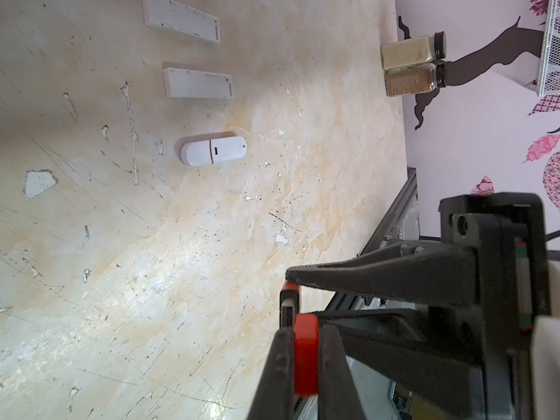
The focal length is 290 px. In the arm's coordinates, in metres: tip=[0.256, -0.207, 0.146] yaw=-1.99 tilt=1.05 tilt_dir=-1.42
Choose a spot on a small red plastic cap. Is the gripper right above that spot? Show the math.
Small red plastic cap: pixel (305, 328)
Spot straight below the gripper: (111, 276)
Offset right in the picture ~ -0.004 m
Offset up in the picture ~ 0.008 m (as if seen from straight overhead; perspective puts the point's pixel below the landing spot)
Picture right, in the arm's axes = (cos(yaw), sin(yaw)) = (cos(-1.99), sin(-1.99)) = (-0.407, -0.913)
Picture up, in the arm's axes = (-sin(yaw), cos(yaw)) = (0.913, -0.407)
Move = offset right * picture right + offset up * picture up = -0.004 * (-0.407, -0.913) + 0.008 * (0.913, -0.407) = (0.009, 0.000) m
Goal = tip + move = (0.256, -0.207) + (0.009, 0.000) = (0.265, -0.207) m
Length of the move = sqrt(0.009**2 + 0.000**2) = 0.009 m
Lined up (within 0.02 m)? 0.009 < 0.02, so yes
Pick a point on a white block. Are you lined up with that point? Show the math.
White block: pixel (169, 14)
Spot straight below the gripper: (111, 276)
Offset right in the picture ~ 0.028 m
Offset up in the picture ~ 0.156 m
Picture right, in the arm's axes = (cos(yaw), sin(yaw)) = (cos(-1.99), sin(-1.99)) = (-0.407, -0.913)
Picture up, in the arm's axes = (-sin(yaw), cos(yaw)) = (0.913, -0.407)
Move = offset right * picture right + offset up * picture up = 0.028 * (-0.407, -0.913) + 0.156 * (0.913, -0.407) = (0.131, -0.089) m
Goal = tip + move = (0.256, -0.207) + (0.131, -0.089) = (0.387, -0.296) m
Length of the move = sqrt(0.131**2 + (-0.089)**2) = 0.158 m
Lined up (within 0.02 m)? 0.158 >= 0.02, so no
